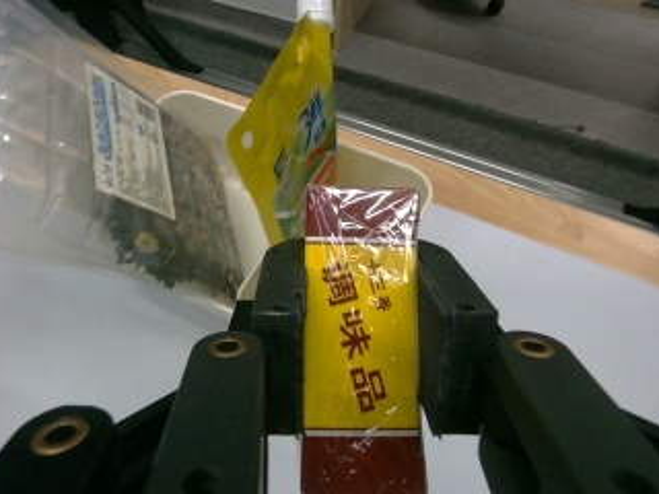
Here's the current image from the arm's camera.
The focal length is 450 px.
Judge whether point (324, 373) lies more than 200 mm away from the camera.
No

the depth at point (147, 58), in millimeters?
1513 mm

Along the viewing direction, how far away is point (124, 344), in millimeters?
342 mm

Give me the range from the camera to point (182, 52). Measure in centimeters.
154.6 cm

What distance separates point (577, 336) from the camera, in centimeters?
35.7 cm

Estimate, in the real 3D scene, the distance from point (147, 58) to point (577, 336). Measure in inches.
62.7 in

